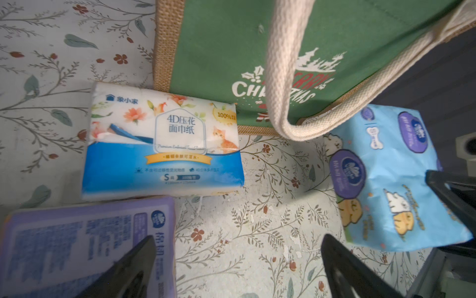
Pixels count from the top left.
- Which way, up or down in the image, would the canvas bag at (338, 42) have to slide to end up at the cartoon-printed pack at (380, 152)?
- Down
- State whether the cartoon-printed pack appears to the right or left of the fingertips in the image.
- Right
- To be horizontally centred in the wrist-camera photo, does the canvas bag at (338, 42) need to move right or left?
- Left
